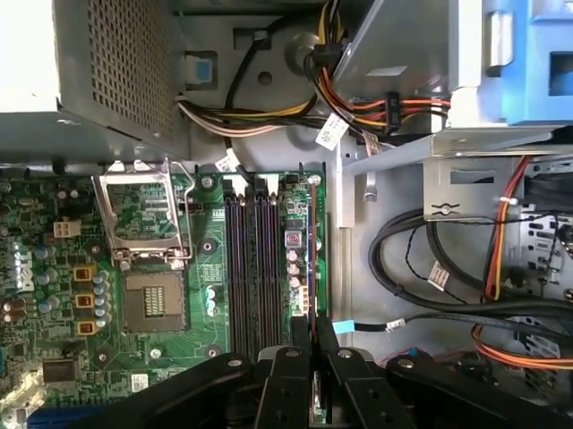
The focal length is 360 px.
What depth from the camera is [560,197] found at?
208 mm

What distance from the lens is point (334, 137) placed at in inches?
8.47

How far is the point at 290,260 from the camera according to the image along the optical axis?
23.3 cm

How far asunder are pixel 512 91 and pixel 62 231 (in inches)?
9.62

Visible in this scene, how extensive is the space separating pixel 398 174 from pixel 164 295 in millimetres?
185

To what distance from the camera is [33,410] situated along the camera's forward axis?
240mm

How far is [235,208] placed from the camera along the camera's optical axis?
0.763ft

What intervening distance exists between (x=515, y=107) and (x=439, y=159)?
4.33 inches

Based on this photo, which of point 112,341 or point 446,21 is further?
point 112,341

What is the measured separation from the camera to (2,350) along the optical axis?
0.24 metres

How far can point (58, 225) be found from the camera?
0.22m

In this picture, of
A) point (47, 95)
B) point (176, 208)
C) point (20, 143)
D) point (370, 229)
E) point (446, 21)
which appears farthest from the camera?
point (370, 229)

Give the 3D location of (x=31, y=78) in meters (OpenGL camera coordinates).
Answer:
(-0.067, 0.037, -0.092)

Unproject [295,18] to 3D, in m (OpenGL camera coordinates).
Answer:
(0.005, 0.136, -0.238)

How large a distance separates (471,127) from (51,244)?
246 mm

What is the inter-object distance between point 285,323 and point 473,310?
0.12 meters

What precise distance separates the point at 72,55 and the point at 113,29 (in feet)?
0.12

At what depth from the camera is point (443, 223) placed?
25.5 centimetres

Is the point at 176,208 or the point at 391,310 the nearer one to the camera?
the point at 176,208

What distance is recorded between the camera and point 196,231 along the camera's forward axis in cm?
23.8

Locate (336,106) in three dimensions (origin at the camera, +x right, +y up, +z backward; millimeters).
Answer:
(28, 64, -201)

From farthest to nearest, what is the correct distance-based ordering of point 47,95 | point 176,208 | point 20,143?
1. point 176,208
2. point 20,143
3. point 47,95

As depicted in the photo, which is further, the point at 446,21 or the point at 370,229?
the point at 370,229
